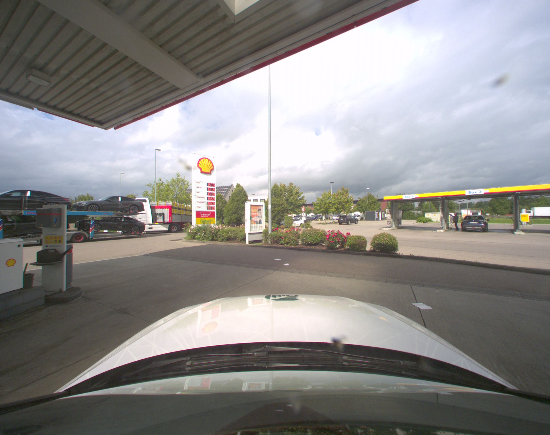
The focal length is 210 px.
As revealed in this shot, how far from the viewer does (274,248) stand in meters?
10.7

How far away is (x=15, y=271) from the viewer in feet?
11.0

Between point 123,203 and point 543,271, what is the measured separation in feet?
78.7

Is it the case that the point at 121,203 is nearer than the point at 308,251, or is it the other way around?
the point at 308,251

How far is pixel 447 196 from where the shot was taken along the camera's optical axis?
2116cm

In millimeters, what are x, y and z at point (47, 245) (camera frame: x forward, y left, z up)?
(4243, 4767, -584)

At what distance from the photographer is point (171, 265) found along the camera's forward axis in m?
7.29

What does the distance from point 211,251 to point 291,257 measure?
4.39 m

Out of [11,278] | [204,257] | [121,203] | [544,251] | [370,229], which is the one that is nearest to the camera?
[11,278]

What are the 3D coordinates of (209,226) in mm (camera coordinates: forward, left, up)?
(14457, 4905, -704)

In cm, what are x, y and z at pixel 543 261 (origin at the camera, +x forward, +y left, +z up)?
(740, -953, -162)

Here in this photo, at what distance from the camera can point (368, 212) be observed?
4961cm

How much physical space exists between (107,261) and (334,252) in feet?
30.6

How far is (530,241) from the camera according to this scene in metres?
12.1

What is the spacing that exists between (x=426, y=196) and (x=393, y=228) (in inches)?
195

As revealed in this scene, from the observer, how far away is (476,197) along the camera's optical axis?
21.8m

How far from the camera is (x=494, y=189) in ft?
55.1

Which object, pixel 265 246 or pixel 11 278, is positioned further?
pixel 265 246

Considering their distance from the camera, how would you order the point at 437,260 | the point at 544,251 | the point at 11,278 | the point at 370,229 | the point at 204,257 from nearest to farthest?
the point at 11,278 → the point at 437,260 → the point at 204,257 → the point at 544,251 → the point at 370,229

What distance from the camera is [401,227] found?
25540 mm

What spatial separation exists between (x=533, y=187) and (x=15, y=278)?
86.5 feet

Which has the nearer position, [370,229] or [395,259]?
[395,259]

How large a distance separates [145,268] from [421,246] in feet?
43.5
